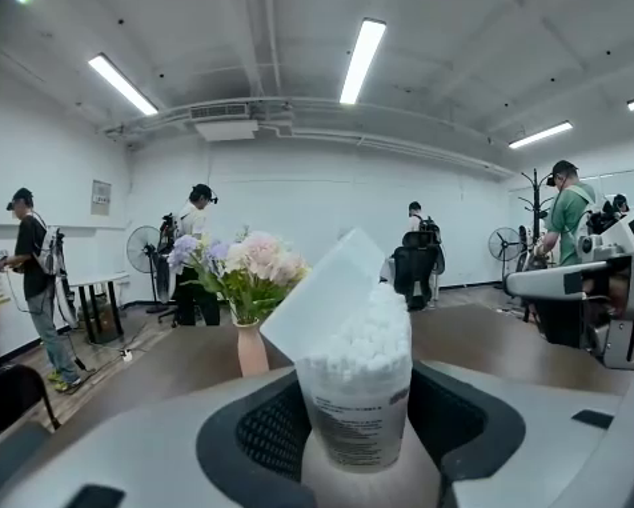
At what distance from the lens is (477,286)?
348.4 centimetres

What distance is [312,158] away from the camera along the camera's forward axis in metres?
3.272

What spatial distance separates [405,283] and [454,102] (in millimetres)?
3446

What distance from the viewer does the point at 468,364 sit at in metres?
0.334

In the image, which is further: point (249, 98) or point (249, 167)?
point (249, 167)

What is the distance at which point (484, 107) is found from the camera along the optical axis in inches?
95.37

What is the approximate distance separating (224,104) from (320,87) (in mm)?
1412

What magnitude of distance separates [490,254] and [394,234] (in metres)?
2.510

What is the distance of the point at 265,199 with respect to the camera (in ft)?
10.695

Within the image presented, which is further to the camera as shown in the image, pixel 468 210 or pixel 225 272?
pixel 468 210

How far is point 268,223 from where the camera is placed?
3272mm

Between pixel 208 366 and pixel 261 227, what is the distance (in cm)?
298.7

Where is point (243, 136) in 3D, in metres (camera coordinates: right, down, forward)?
(-1.217, -1.846, 2.982)

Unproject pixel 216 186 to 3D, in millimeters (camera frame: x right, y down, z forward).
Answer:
(-1673, -1114, 3201)

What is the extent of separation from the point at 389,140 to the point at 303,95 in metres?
1.576

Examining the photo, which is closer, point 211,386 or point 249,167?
point 211,386

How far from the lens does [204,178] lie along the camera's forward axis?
10.432ft

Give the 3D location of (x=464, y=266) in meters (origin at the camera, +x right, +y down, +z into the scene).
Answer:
(3.012, 0.221, 3.460)

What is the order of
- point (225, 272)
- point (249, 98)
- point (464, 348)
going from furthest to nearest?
point (249, 98) → point (464, 348) → point (225, 272)

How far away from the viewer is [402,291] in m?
1.824

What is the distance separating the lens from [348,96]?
79.50 inches

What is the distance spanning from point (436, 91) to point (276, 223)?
3.440m

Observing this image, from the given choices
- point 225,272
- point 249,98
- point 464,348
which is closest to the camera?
point 225,272
